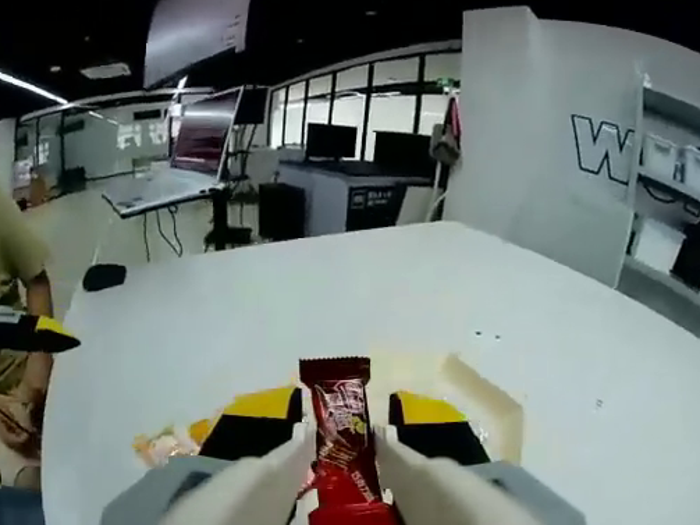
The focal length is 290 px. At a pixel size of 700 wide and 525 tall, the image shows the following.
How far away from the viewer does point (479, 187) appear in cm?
243.9

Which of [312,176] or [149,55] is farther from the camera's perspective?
[312,176]

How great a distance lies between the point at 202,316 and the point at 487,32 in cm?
310.2

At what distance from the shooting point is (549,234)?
209.4cm

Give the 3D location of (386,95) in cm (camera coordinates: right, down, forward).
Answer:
(54.1, -242.2, 375.7)

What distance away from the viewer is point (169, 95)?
4211 mm

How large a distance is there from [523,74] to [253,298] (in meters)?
2.785

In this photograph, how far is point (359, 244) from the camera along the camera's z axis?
75.1 cm

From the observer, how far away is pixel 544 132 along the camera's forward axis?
6.340 ft

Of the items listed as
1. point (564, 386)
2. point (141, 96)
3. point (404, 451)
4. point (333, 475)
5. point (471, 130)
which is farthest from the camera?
point (141, 96)

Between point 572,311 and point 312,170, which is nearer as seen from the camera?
point 572,311

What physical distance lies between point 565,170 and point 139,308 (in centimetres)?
276.1

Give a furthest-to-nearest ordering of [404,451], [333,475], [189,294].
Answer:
[189,294]
[333,475]
[404,451]

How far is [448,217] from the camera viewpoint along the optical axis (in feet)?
8.901

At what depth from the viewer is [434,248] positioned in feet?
2.574

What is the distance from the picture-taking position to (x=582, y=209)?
1832mm

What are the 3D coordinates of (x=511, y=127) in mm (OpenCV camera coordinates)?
(1431, -1179, 2109)

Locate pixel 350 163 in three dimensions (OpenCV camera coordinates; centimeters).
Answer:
(0.4, -102.2, 292.6)

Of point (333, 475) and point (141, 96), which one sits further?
point (141, 96)

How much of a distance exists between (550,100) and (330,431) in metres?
2.808

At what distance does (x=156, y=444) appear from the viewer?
178 mm

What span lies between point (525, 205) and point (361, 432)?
8.735 feet

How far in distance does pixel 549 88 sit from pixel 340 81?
11.632ft
